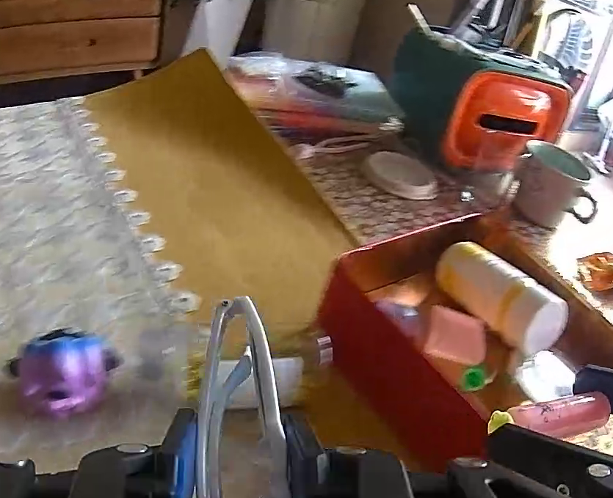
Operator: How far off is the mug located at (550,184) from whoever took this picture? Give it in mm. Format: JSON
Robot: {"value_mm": 564}
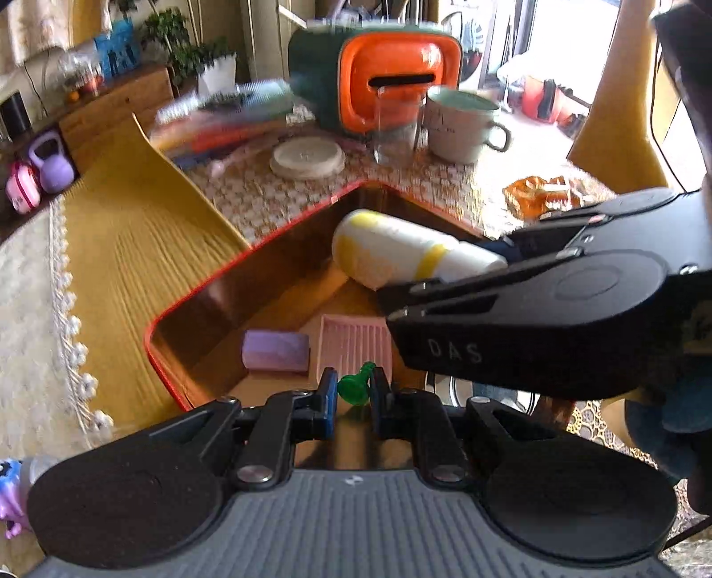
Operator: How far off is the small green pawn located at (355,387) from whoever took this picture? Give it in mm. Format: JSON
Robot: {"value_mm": 143}
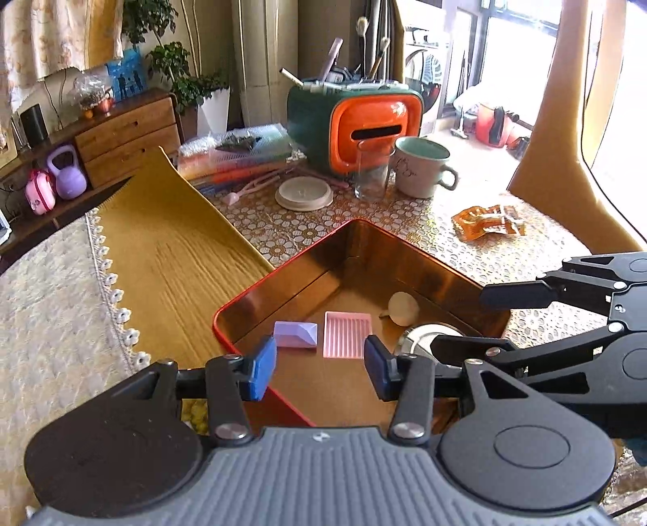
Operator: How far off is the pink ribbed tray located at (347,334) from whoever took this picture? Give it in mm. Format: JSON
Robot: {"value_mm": 262}
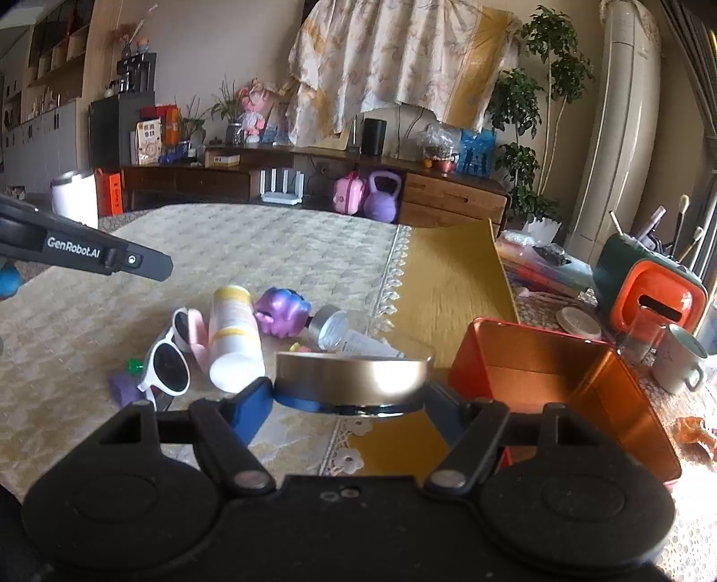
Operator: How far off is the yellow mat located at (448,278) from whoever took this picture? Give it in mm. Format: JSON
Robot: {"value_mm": 491}
